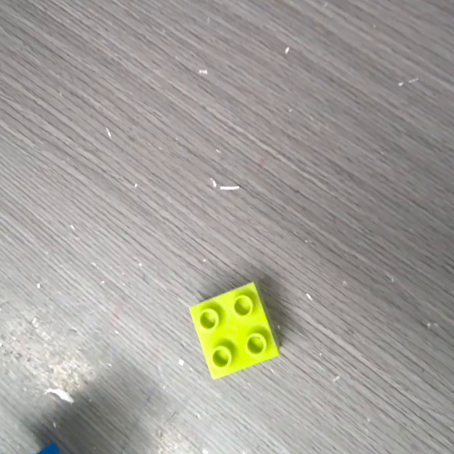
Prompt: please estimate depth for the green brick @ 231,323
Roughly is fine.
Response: It's about 0.20 meters away.

